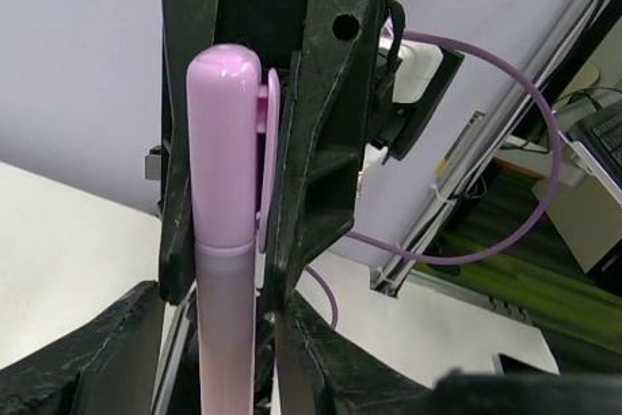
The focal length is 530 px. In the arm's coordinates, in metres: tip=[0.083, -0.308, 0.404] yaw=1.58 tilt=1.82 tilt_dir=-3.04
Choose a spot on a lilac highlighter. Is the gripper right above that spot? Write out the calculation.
Lilac highlighter: pixel (232, 107)
Going straight down, the gripper lands at: (215, 297)
Gap right in the picture ≈ -0.014 m (measured in the arm's xy plane; from this camera angle, the point appears right of the landing spot)
Gap up in the picture ≈ -0.009 m (measured in the arm's xy plane; from this camera angle, the point appears above the landing spot)
Picture right, in the arm's axes = (cos(yaw), sin(yaw)) = (cos(1.58), sin(1.58)) = (-0.009, 1.000)
Picture up, in the arm's axes = (-sin(yaw), cos(yaw)) = (-1.000, -0.009)
Move = gap right × picture right + gap up × picture up = -0.014 × (-0.009, 1.000) + (-0.009) × (-1.000, -0.009) = (0.009, -0.014) m
New position = tip + move = (0.083, -0.308) + (0.009, -0.014) = (0.092, -0.322) m
Length of the move = √(0.009² + (-0.014)²) = 0.017 m
Lined up (within 0.02 m)? 0.017 < 0.02, so yes
